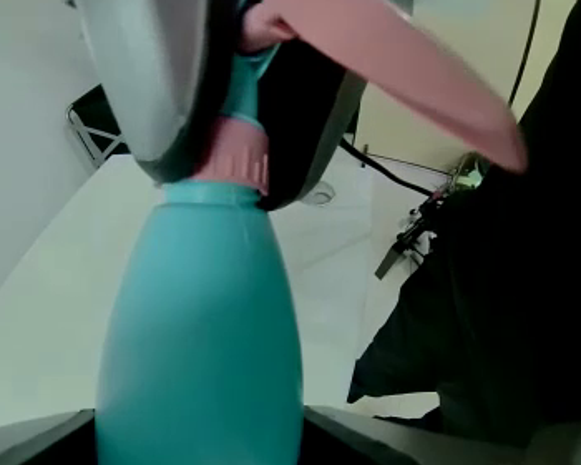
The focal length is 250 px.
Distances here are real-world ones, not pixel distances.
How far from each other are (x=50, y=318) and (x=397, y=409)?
1301 millimetres

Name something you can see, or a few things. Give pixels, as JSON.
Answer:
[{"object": "pink neck collar", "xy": [238, 151]}]

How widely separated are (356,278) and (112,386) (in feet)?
1.050

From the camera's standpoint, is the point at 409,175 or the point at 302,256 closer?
the point at 302,256

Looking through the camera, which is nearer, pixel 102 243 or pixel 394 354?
pixel 102 243

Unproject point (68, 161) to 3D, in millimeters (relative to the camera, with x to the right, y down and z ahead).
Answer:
(-1048, -426, 937)

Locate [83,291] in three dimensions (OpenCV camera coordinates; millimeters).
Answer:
(-297, 76, 274)

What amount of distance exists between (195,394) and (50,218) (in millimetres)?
1370

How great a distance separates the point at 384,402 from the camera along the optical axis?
984mm

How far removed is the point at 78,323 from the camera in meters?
0.239

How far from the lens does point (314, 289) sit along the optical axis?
31.6 centimetres

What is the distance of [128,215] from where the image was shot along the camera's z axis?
0.382 meters

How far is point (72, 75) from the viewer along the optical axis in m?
0.881

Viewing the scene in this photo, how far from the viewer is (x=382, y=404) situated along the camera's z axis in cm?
98.0

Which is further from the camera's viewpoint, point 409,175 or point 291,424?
point 409,175

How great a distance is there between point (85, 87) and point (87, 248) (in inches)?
48.93

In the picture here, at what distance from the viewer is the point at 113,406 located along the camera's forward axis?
0.042 metres

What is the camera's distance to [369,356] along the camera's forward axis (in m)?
0.604
